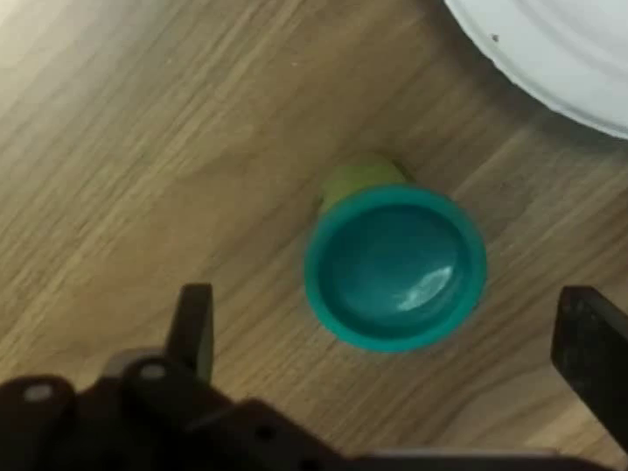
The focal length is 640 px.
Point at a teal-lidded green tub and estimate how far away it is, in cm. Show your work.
Position in the image: (396, 269)
Edge pixels: (317, 218), (467, 317)
Size in the image = √((467 - 317)² + (317 - 218)²) = 180 px
Actual size ≈ 5.2 cm
Depth = focal length × actual size / size in the image = 640 × 5.2 / 180 = 18.5 cm
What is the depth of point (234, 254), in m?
0.239
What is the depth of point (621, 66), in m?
0.204
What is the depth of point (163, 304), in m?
0.248
